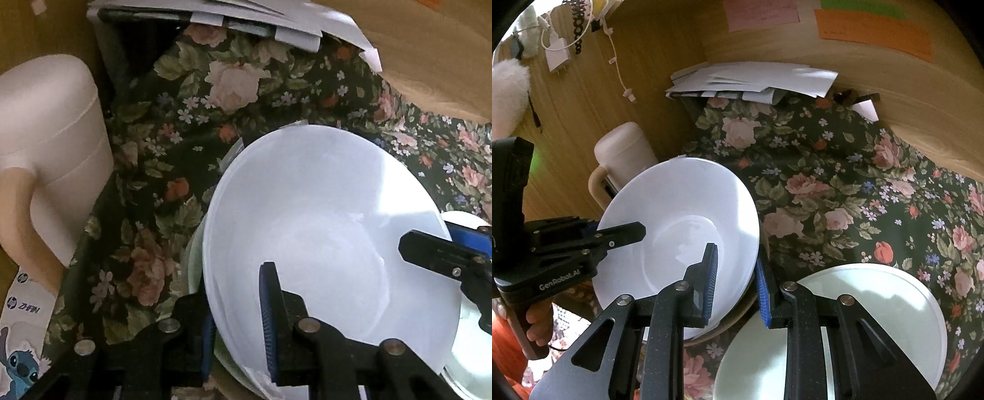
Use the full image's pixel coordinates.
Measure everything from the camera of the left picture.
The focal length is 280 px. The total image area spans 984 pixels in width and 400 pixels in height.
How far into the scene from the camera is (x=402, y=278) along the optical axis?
0.135 metres

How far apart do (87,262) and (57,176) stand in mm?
48

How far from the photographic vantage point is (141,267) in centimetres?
18.2

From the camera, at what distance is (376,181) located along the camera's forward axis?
149 mm

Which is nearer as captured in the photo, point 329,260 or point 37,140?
point 37,140

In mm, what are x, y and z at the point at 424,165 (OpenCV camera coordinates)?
(238, -46, 317)

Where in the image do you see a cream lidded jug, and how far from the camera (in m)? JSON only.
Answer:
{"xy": [45, 144], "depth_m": 0.103}

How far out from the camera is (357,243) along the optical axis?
14.8 centimetres

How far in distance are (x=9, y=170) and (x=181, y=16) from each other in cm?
17.4

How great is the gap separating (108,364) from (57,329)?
0.066 metres

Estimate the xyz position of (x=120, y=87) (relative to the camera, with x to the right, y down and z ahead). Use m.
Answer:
(-0.145, -0.130, 0.283)

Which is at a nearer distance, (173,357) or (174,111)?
(173,357)

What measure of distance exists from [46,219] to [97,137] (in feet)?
0.182

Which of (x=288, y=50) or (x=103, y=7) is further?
(x=288, y=50)

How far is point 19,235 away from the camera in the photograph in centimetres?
8.6

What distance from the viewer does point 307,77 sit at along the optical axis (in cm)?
25.9

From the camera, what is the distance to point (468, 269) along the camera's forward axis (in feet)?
0.317

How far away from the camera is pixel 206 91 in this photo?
0.801ft

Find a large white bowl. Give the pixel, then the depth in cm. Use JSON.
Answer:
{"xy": [322, 235], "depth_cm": 14.5}
